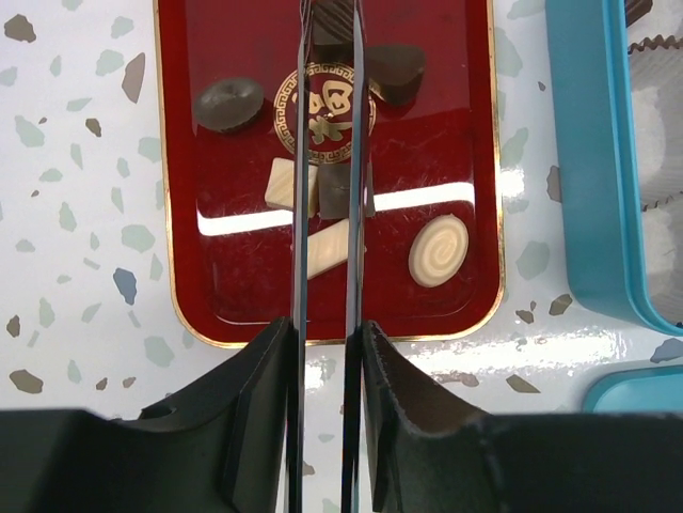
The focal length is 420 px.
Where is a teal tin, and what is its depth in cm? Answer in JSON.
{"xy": [587, 29], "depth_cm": 17.6}
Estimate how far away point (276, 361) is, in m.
0.108
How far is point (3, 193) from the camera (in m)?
0.239
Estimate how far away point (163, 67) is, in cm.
21.0
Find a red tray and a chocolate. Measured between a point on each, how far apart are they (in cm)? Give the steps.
Red tray: at (432, 146), depth ≈ 21.9 cm
Chocolate: at (231, 102), depth ≈ 20.6 cm
Difference across the image ≈ 10.4 cm
Depth difference = 21.9 − 20.6 = 1.3 cm
Distance = √(difference across the image² + depth difference²) = √(10.4² + 1.3²) = 10.5 cm
